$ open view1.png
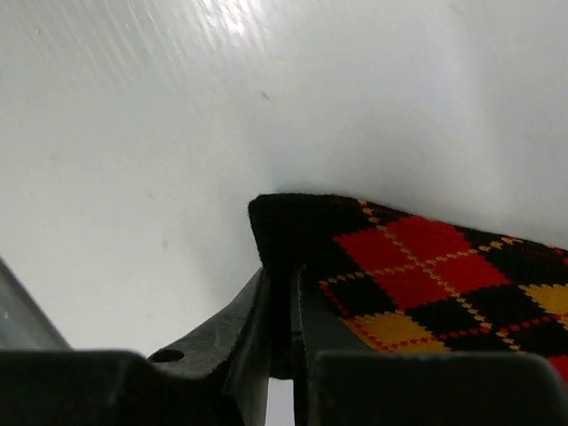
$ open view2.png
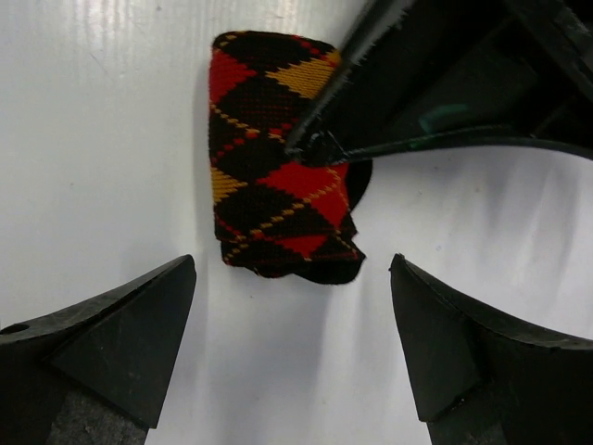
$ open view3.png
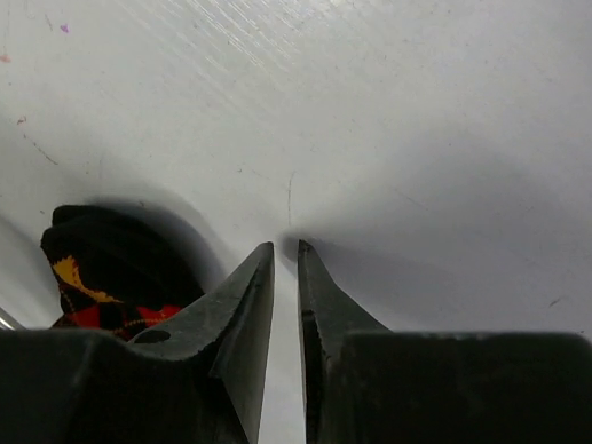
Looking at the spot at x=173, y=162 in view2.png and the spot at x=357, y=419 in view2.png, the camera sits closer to the spot at x=173, y=162 in view2.png.
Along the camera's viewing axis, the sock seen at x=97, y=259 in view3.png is 18 centimetres out.
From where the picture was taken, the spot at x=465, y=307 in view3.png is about 13 centimetres away.
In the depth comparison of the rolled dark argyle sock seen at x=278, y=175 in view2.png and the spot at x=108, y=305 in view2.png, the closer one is the spot at x=108, y=305 in view2.png.
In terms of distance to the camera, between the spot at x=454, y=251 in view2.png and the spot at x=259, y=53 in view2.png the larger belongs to the spot at x=454, y=251 in view2.png.
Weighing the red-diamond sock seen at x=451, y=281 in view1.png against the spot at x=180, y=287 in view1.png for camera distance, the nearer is the red-diamond sock seen at x=451, y=281 in view1.png.
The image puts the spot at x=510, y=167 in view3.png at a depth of 10 centimetres.
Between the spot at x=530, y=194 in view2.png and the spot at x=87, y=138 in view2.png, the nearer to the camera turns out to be the spot at x=87, y=138 in view2.png.
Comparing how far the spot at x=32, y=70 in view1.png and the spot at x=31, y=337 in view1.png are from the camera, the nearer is the spot at x=32, y=70 in view1.png.
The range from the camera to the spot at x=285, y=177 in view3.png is 13 centimetres.
